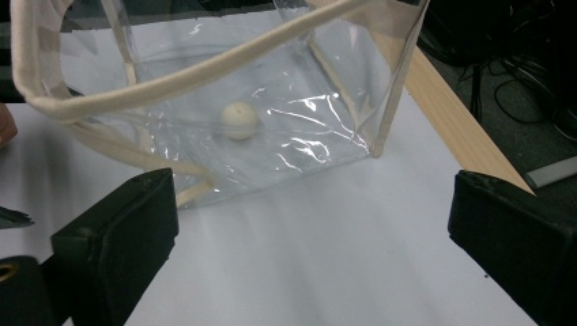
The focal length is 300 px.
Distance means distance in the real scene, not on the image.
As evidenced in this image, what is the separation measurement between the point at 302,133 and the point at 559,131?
4.921ft

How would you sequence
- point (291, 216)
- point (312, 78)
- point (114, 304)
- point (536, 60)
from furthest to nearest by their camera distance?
point (536, 60) > point (312, 78) > point (291, 216) > point (114, 304)

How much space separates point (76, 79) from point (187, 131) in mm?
145

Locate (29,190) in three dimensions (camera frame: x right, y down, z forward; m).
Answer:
(-0.238, 0.026, 0.270)

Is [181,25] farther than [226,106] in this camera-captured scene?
Yes

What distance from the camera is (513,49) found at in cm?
144.7

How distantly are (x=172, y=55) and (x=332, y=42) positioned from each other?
0.220 metres

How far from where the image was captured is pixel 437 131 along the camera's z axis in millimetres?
401

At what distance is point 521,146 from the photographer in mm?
1220

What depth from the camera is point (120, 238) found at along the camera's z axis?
62 mm

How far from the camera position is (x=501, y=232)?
0.073 m

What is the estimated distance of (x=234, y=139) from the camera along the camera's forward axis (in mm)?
328

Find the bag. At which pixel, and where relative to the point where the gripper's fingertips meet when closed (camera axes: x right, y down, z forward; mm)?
(293, 136), offset (-3, -37, 229)

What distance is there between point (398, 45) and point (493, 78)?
4.936 ft

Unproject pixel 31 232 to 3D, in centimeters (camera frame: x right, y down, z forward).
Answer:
(-22.1, 6.1, 25.4)

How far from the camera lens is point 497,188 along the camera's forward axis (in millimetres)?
77

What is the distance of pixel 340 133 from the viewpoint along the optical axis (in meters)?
0.353

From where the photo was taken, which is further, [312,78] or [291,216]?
[312,78]
